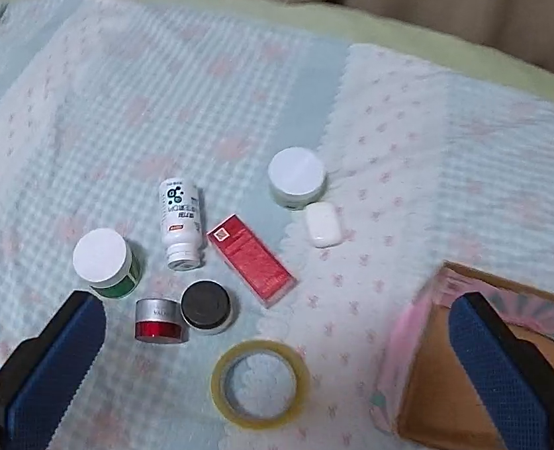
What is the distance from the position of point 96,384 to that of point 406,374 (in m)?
0.325

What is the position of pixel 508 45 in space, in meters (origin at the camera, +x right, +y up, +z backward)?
(0.499, 0.369, -0.699)

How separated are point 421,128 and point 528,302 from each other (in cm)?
29.8

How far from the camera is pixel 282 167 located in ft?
1.583

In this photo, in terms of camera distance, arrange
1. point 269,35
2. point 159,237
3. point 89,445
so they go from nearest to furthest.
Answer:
point 89,445
point 159,237
point 269,35

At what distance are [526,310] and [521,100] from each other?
381 millimetres

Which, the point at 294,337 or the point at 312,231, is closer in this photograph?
the point at 294,337

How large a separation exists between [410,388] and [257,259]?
0.207 meters

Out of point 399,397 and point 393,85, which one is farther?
point 393,85

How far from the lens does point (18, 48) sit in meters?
0.653

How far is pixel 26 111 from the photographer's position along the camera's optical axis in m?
0.574

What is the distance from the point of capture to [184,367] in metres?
0.414

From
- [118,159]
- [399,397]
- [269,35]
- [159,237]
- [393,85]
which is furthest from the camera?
[269,35]

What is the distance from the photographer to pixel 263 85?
1.926 ft

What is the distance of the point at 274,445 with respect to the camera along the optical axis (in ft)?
1.240

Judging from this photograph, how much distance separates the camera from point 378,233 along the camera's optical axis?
1.577 feet

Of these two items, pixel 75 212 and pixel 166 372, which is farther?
pixel 75 212

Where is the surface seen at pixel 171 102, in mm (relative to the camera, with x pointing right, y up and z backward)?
(-160, 181, -574)

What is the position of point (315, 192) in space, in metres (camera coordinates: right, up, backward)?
(0.045, 0.037, -0.475)

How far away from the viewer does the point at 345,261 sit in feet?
1.535

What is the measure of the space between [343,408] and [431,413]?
0.096m

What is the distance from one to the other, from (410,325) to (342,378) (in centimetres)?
9.2

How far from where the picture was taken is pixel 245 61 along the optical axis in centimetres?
60.9
